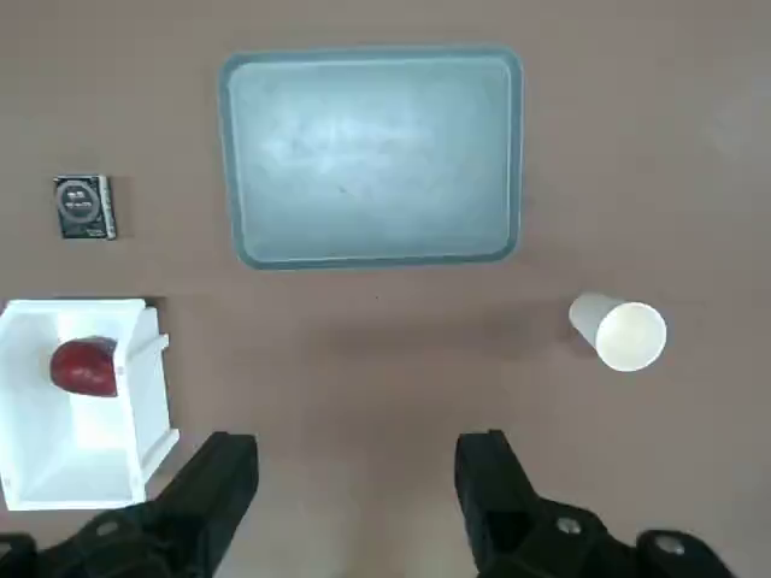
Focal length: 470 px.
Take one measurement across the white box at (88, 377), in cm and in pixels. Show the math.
True span ≈ 24.2 cm
Edges: (88, 300), (90, 509)
Apparent span = sqrt((90 - 88)^2 + (509 - 300)^2) = 209 px
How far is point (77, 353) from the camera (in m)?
0.542
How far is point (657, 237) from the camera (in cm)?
58.6
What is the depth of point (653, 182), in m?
0.571
